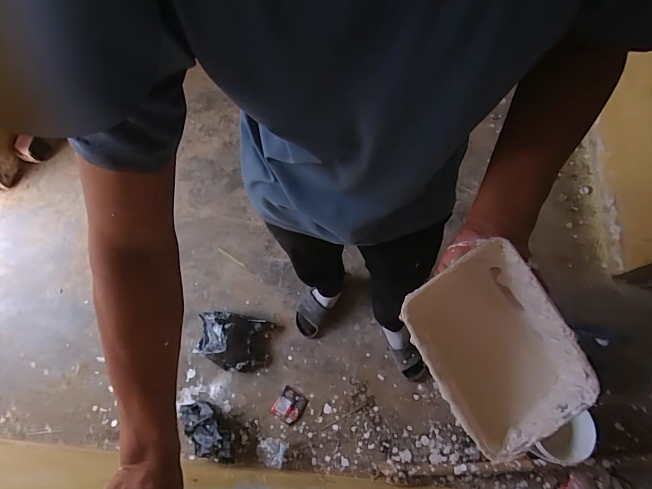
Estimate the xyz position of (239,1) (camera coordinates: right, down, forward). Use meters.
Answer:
(-0.053, -0.148, 0.227)

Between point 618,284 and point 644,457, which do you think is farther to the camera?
point 618,284

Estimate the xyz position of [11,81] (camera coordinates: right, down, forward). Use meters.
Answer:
(-1.122, -0.583, 1.331)

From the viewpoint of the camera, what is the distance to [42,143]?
143.2cm

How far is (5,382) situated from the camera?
1.171 metres

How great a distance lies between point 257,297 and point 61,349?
0.656 meters

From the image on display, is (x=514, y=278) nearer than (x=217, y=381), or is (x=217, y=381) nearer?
(x=514, y=278)

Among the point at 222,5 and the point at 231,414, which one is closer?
the point at 222,5

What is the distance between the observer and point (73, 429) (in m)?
1.141

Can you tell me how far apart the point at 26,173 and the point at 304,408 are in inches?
53.44

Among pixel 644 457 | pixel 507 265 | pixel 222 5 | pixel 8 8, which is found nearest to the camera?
pixel 222 5

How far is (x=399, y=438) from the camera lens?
116.3 centimetres

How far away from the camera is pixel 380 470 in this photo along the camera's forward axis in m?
1.115

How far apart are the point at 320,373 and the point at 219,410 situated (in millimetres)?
337

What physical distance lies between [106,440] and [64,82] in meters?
1.318

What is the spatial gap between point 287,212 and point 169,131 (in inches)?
11.05

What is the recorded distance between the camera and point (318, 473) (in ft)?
3.610

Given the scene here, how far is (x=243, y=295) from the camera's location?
130.4cm

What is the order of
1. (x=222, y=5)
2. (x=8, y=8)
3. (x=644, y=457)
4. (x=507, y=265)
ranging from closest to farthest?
(x=222, y=5) < (x=507, y=265) < (x=644, y=457) < (x=8, y=8)

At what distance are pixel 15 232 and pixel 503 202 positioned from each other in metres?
1.612

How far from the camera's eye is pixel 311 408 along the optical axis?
3.894 ft

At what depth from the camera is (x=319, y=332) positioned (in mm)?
1272

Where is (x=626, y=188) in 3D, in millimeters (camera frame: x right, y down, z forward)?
(1001, -187, 1241)
